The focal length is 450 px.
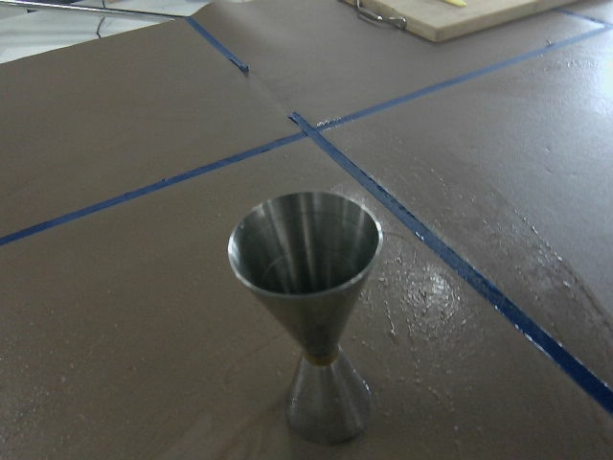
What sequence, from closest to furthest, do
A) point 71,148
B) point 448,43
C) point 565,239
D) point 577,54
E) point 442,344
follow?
point 442,344 → point 565,239 → point 71,148 → point 577,54 → point 448,43

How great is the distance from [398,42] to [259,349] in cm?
42.5

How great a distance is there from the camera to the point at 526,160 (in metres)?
0.343

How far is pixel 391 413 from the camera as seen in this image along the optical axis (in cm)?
21.2

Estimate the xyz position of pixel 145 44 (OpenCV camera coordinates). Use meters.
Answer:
(-0.217, -0.252, 0.596)

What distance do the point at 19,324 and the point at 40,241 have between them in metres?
0.076

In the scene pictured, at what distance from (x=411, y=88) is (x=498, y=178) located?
15.6cm

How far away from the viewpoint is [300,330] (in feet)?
0.487

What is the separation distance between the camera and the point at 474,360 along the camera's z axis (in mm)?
228

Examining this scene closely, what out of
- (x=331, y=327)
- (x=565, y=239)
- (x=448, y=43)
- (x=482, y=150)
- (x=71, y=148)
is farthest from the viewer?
(x=448, y=43)

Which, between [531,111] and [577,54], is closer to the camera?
[531,111]

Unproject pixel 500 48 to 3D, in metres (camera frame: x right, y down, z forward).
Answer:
(0.214, -0.203, 0.491)

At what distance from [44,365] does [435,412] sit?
0.212 meters

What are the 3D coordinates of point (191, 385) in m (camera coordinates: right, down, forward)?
(-0.060, 0.080, 0.232)

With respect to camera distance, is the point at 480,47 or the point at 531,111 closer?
the point at 531,111

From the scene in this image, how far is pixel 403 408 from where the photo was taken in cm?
21.3

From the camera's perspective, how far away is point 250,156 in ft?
1.250

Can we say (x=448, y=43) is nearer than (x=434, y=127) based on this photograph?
No

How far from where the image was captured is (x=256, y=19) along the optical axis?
2.056 ft

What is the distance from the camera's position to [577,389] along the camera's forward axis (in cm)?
21.2

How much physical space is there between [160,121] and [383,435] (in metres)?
0.359

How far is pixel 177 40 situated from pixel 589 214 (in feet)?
1.731

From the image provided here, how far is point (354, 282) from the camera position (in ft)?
0.419
